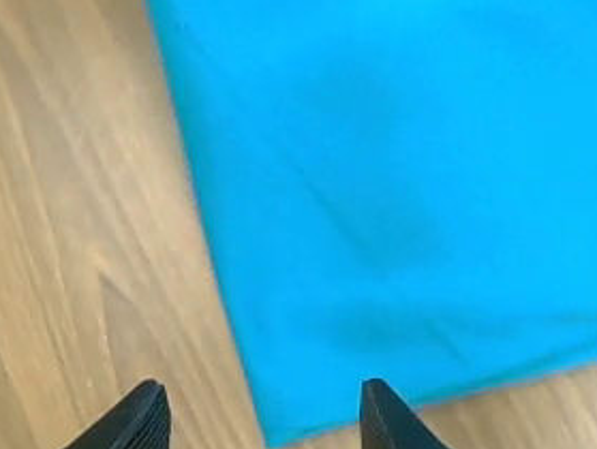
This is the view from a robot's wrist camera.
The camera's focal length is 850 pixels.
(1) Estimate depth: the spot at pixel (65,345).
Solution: 277 millimetres
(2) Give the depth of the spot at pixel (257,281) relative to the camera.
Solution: 261 millimetres
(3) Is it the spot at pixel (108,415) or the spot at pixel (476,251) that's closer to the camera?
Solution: the spot at pixel (108,415)
